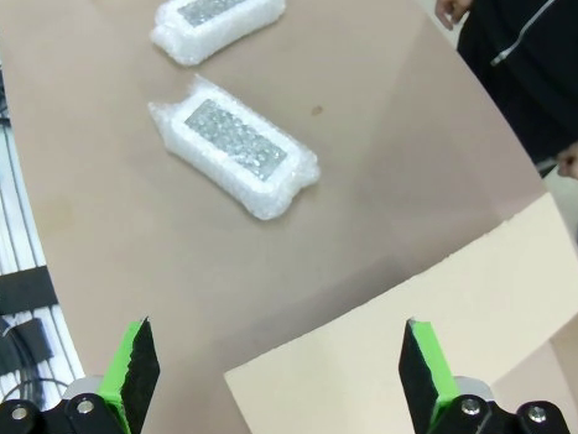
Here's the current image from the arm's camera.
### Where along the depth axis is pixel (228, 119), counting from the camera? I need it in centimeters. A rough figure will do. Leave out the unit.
46

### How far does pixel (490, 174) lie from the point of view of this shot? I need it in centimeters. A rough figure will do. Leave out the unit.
53

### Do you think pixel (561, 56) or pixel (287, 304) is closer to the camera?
pixel (287, 304)

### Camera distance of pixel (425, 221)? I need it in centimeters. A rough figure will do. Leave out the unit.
50

